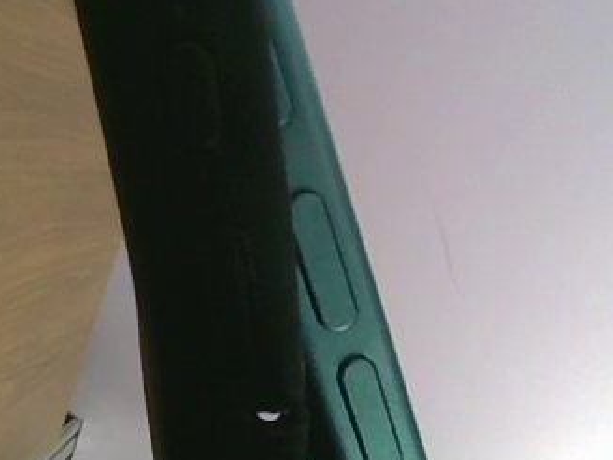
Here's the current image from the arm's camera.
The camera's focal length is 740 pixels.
Input: 1000 mm — is the surface at [410, 378] closer than that to the camera?
Output: yes
Input: For this image, is the camera closer to the surface at [471, 445] or not, when compared with the surface at [255, 12]?
Output: no
Input: Give me the range from the camera to the surface at [582, 32]. I need it in mm.
Output: 737
Input: Checking: how far is the surface at [492, 21] from my camera right now (mm)?
Output: 739
Input: From where this photo was taken, how far away is the surface at [555, 445] (mm)?
Output: 772
Input: What's the 3D distance the surface at [255, 12] to the surface at [492, 21] (mm)?
Output: 736
Input: Estimate the camera's range to the surface at [182, 8]. I need it in mm.
Output: 47
Input: Between the surface at [555, 445] and the surface at [182, 8], how far is it (mm)?
Output: 806
